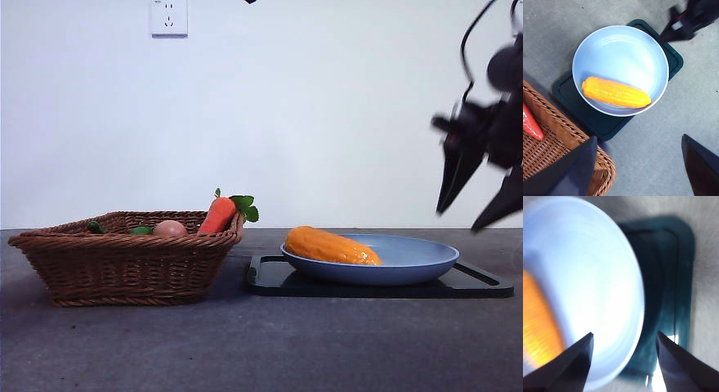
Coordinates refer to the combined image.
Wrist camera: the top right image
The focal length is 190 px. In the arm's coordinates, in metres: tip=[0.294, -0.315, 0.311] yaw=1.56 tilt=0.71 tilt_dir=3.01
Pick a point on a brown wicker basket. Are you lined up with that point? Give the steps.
Brown wicker basket: pixel (530, 157)
Where the gripper would land, going straight down: (626, 155)
Error right in the image ≈ -0.175 m
Error up in the image ≈ -0.004 m
Image right, in the arm's axes = (cos(yaw), sin(yaw)) = (cos(1.56), sin(1.56)) = (0.011, 1.000)
Image up, in the arm's axes = (-sin(yaw), cos(yaw)) = (-1.000, 0.011)
Move = error right · image right + error up · image up = -0.175 · (0.011, 1.000) + (-0.004) · (-1.000, 0.011) = (0.002, -0.175) m
Target = tip + move = (0.294, -0.315) + (0.002, -0.175) = (0.296, -0.490) m
Length of the move = √(0.002² + (-0.175)²) = 0.175 m
Lined up (within 0.02 m)? 0.175 ≥ 0.02, so no
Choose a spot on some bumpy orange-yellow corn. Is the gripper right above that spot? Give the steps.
Bumpy orange-yellow corn: pixel (616, 92)
Where the gripper would land, going straight down: (626, 155)
Error right in the image ≈ -0.024 m
Error up in the image ≈ 0.119 m
Image right, in the arm's axes = (cos(yaw), sin(yaw)) = (cos(1.56), sin(1.56)) = (0.011, 1.000)
Image up, in the arm's axes = (-sin(yaw), cos(yaw)) = (-1.000, 0.011)
Move = error right · image right + error up · image up = -0.024 · (0.011, 1.000) + 0.119 · (-1.000, 0.011) = (-0.119, -0.023) m
Target = tip + move = (0.294, -0.315) + (-0.119, -0.023) = (0.175, -0.338) m
Length of the move = √((-0.119)² + (-0.023)²) = 0.121 m
Lined up (within 0.02 m)? 0.121 ≥ 0.02, so no
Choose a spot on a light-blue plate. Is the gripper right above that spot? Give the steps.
Light-blue plate: pixel (624, 51)
Where the gripper would land, going straight down: (626, 155)
Error right in the image ≈ -0.011 m
Error up in the image ≈ 0.232 m
Image right, in the arm's axes = (cos(yaw), sin(yaw)) = (cos(1.56), sin(1.56)) = (0.011, 1.000)
Image up, in the arm's axes = (-sin(yaw), cos(yaw)) = (-1.000, 0.011)
Move = error right · image right + error up · image up = -0.011 · (0.011, 1.000) + 0.232 · (-1.000, 0.011) = (-0.232, -0.008) m
Target = tip + move = (0.294, -0.315) + (-0.232, -0.008) = (0.062, -0.323) m
Length of the move = √((-0.232)² + (-0.008)²) = 0.232 m
Lined up (within 0.02 m)? 0.232 ≥ 0.02, so no
